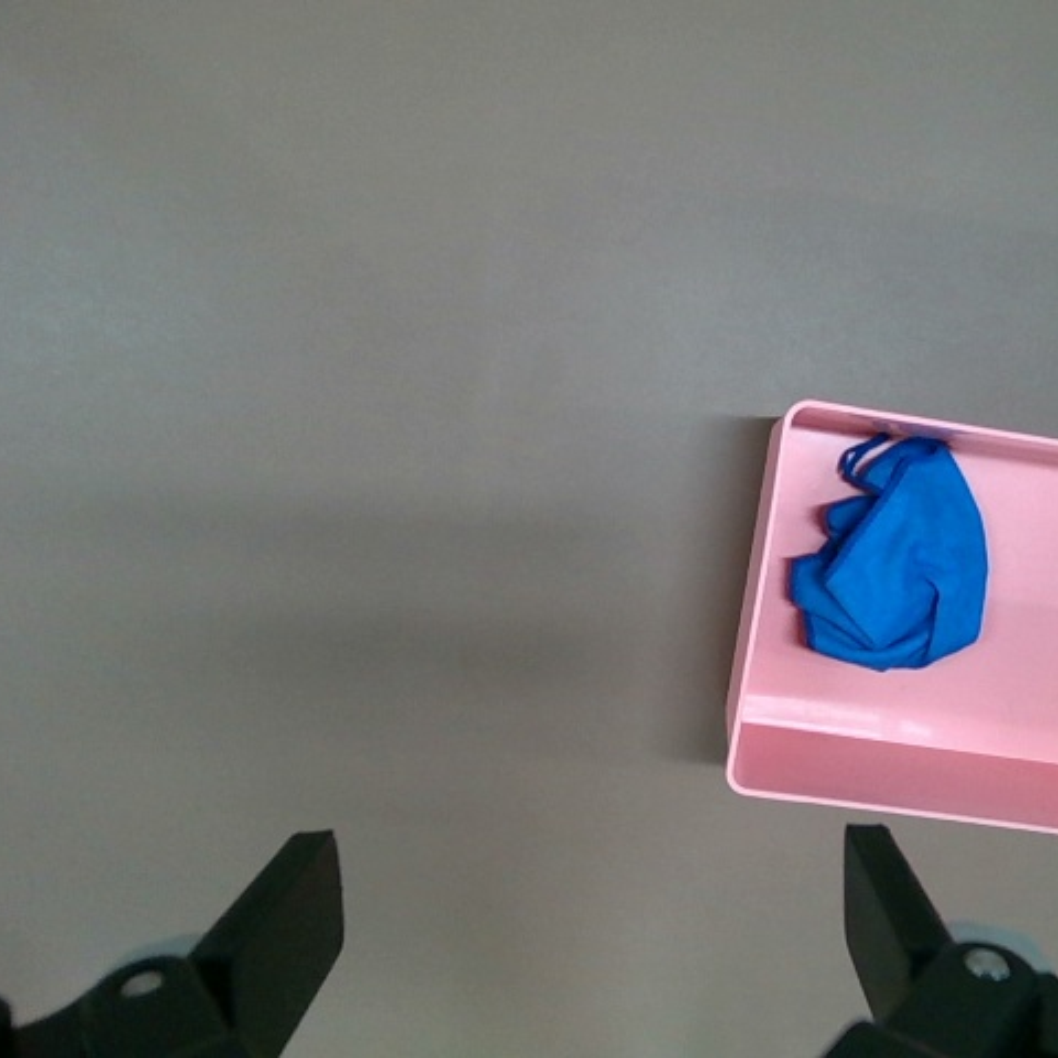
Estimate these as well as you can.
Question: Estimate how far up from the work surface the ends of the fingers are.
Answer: Roughly 44.5cm.

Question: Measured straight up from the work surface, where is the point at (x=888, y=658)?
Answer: Roughly 3.4cm.

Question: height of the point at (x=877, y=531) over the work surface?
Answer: Roughly 4.0cm.

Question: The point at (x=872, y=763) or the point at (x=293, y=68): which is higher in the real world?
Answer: The point at (x=872, y=763).

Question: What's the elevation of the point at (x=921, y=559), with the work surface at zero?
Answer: Roughly 4.2cm.

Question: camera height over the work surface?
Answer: Roughly 59.9cm.

